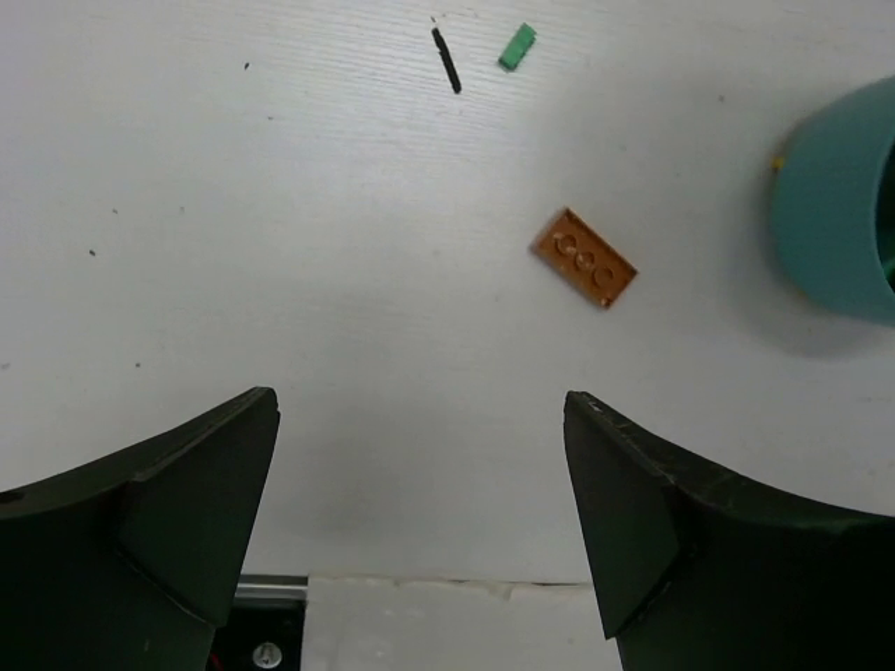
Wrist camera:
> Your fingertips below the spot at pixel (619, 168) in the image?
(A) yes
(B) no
(A) yes
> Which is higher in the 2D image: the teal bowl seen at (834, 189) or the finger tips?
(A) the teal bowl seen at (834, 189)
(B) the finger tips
(A) the teal bowl seen at (834, 189)
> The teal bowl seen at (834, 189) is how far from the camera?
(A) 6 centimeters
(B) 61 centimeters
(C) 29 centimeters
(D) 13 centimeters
(C) 29 centimeters
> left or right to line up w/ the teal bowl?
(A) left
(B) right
(B) right
